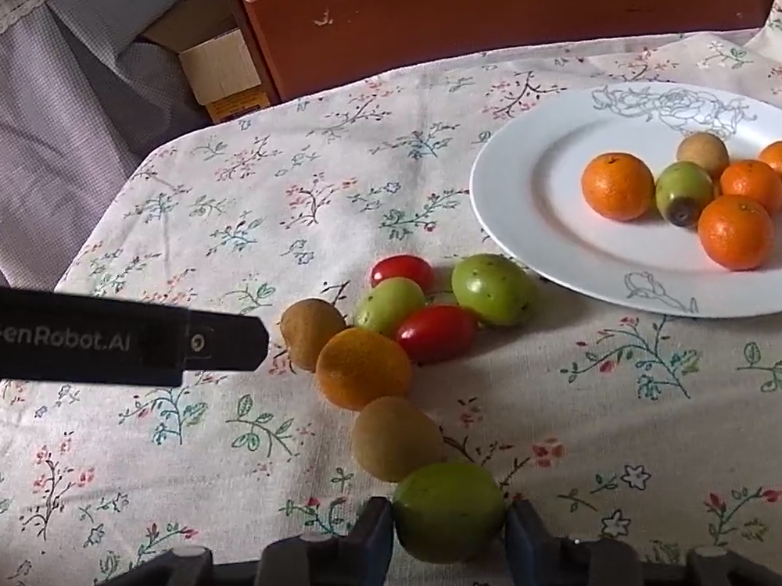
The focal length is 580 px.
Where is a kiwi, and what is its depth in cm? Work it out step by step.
Pixel: (308, 324)
Edges: (288, 355), (327, 302)
Size in the image = √((327 − 288)² + (355 − 302)²) = 66 px
Real size ≈ 2.6 cm
Distance = focal length × real size ÷ size in the image = 580 × 2.6 ÷ 66 = 22.8 cm
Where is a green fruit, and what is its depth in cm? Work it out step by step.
Pixel: (447, 507)
Edges: (447, 463), (451, 562)
Size in the image = √((451 − 447)² + (562 − 463)²) = 99 px
Real size ≈ 2.4 cm
Distance = focal length × real size ÷ size in the image = 580 × 2.4 ÷ 99 = 14.1 cm
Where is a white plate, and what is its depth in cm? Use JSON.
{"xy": [647, 264], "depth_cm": 22.8}
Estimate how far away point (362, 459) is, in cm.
18.6
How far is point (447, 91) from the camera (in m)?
0.370
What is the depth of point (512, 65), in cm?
37.9
